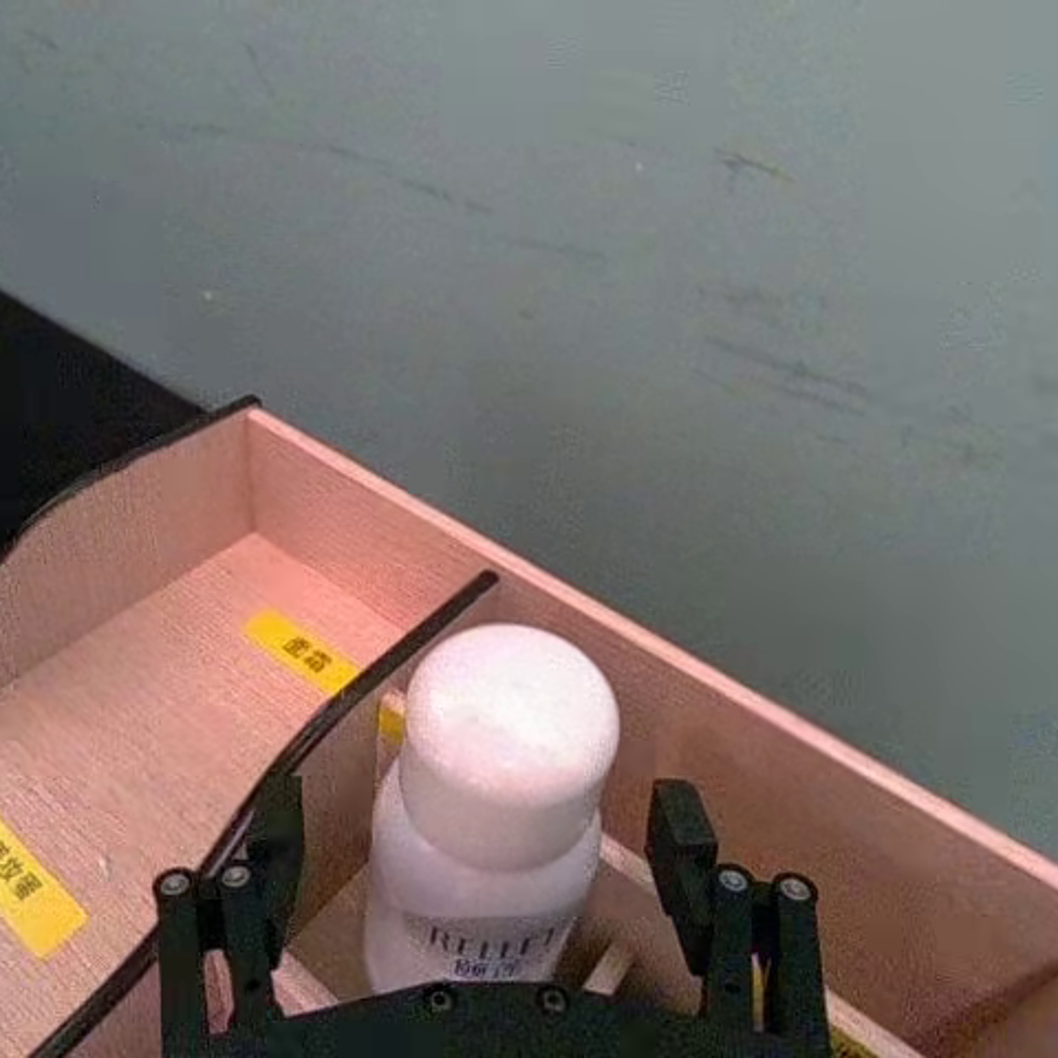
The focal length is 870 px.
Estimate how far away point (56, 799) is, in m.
0.237
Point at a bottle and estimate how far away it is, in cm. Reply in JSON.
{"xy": [483, 858], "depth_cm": 14.3}
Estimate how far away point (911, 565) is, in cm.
30.4
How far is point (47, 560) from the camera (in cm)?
25.6
